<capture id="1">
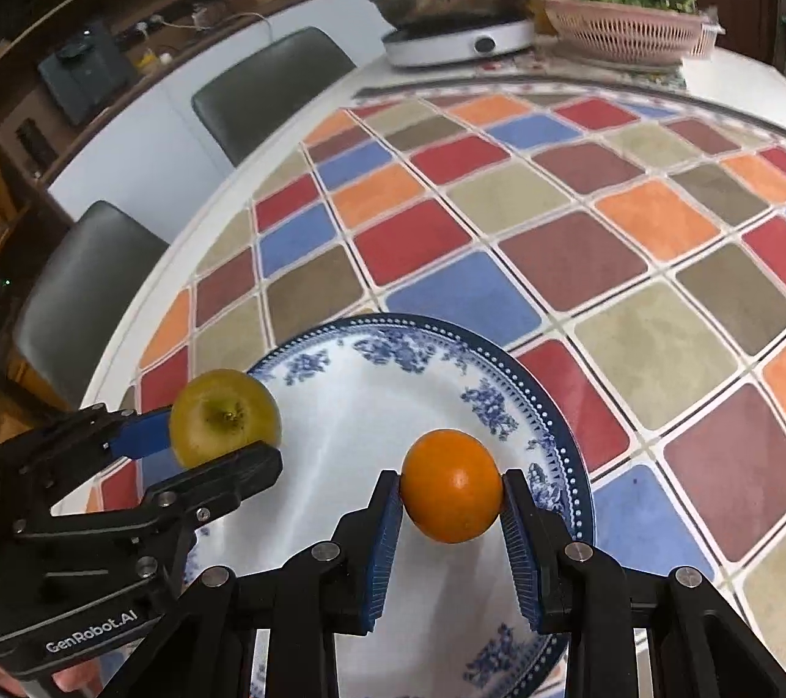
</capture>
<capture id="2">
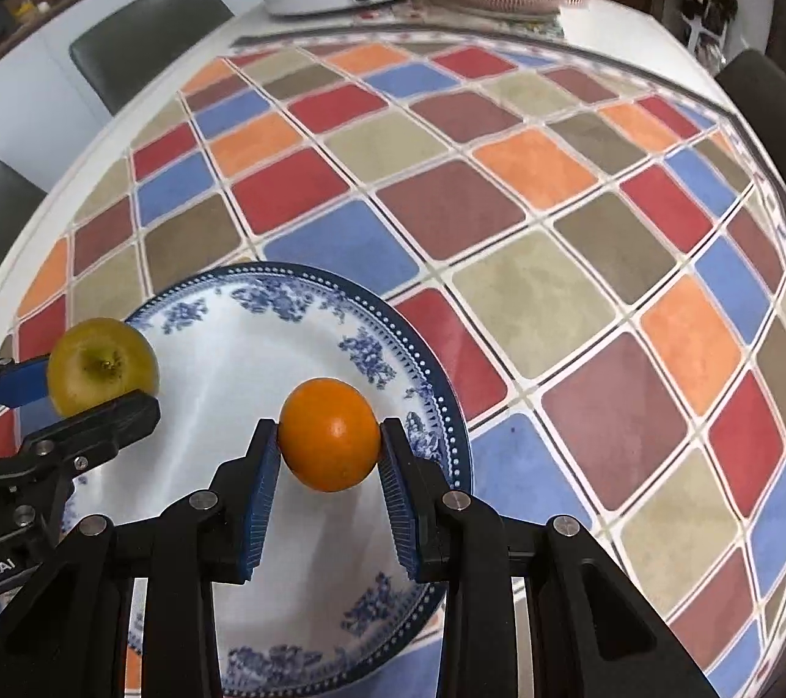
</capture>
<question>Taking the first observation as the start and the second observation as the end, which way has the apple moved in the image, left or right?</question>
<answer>Left.</answer>
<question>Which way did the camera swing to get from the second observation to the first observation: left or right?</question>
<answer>Left.</answer>
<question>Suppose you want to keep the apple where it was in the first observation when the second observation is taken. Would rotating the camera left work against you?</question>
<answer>No.</answer>
